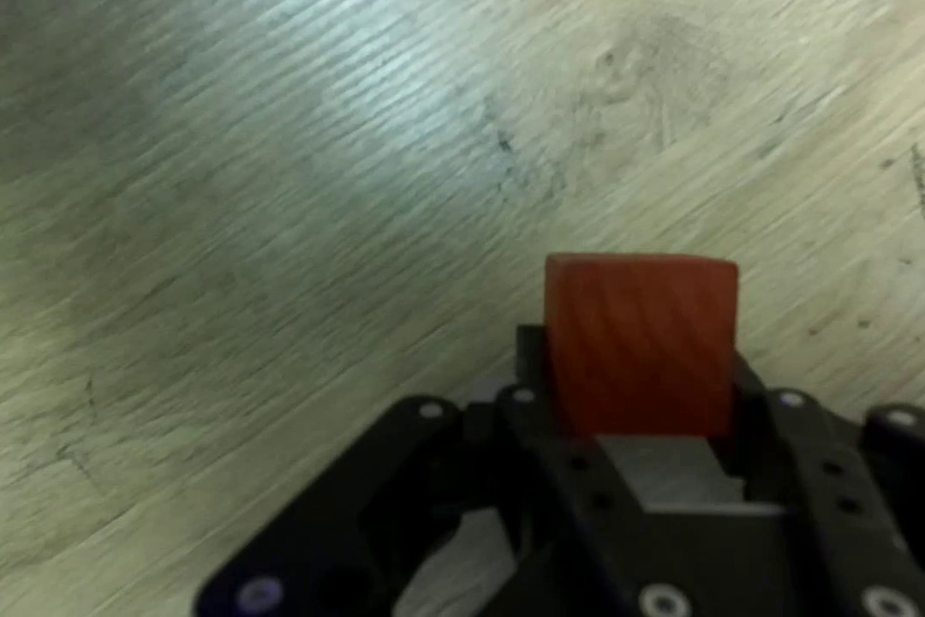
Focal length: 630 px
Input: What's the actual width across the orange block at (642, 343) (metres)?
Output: ~0.040 m
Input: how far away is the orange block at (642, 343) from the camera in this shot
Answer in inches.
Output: ~5.4 in
